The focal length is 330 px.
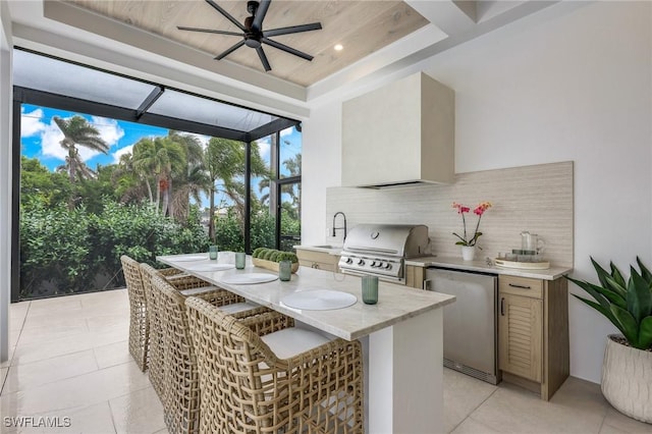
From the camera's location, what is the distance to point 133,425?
186cm

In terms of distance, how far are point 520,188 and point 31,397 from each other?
150 inches

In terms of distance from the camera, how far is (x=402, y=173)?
2986 millimetres

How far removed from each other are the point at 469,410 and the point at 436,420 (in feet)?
2.43

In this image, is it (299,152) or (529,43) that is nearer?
(529,43)

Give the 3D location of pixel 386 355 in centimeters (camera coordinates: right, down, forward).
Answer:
(24, 54, 128)

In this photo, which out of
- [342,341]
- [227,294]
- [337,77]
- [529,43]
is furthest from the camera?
[337,77]

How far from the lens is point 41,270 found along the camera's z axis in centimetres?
447

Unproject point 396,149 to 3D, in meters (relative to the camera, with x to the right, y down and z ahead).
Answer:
(0.66, -0.64, 3.06)

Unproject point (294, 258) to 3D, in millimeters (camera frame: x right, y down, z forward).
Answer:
(-206, 274, 2164)

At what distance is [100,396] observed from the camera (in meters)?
2.13

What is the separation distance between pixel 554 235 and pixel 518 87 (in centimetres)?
126

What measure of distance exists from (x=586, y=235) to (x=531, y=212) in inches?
15.3

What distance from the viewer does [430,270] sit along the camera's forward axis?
2.69 m

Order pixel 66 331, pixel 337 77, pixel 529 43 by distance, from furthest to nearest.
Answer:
1. pixel 337 77
2. pixel 66 331
3. pixel 529 43

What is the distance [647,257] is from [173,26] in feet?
13.7

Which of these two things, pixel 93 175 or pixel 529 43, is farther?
pixel 93 175

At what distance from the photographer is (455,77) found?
313 cm

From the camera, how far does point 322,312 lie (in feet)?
4.26

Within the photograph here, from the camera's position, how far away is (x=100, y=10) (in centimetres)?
278

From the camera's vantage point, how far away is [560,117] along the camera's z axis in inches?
98.7

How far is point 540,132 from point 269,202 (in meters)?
4.28

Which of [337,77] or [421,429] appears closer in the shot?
[421,429]
